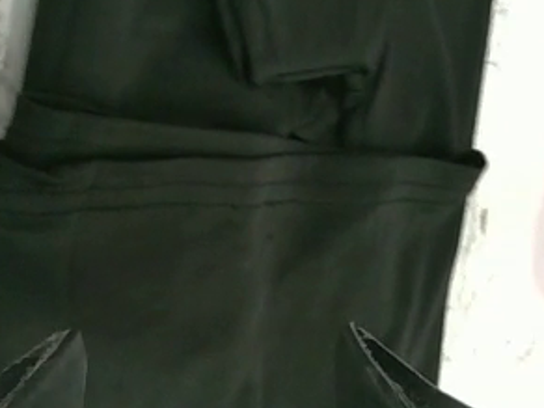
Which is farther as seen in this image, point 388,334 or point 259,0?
point 388,334

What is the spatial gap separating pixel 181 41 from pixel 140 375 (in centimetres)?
10.0

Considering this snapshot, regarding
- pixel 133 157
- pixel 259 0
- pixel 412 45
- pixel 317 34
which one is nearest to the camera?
pixel 133 157

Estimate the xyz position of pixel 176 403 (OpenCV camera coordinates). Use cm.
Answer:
(-3.1, 6.4, 22.9)

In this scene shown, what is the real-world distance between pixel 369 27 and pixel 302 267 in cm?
9.0

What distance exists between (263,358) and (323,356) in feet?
0.112

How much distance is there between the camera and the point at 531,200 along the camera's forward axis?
434mm

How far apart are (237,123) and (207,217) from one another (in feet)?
0.103

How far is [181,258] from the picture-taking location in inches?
8.66

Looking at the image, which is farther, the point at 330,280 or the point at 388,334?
the point at 388,334

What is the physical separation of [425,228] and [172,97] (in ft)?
0.497

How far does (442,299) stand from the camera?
340mm

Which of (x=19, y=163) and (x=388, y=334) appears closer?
(x=19, y=163)

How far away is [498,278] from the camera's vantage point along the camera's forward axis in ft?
1.380

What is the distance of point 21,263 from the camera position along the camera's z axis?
18.1 centimetres

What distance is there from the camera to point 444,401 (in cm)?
10.3

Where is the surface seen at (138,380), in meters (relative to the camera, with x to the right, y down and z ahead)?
(-0.040, 0.054, 0.216)

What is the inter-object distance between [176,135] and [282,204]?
0.057 meters

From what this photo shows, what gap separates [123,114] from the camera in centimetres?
19.8

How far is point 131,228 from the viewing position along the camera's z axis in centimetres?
20.4

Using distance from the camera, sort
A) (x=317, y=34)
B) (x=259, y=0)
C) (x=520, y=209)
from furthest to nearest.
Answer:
(x=520, y=209)
(x=317, y=34)
(x=259, y=0)

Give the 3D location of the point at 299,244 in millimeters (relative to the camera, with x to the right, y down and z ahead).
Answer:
(9, 15, 261)

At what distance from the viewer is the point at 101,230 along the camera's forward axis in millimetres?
197
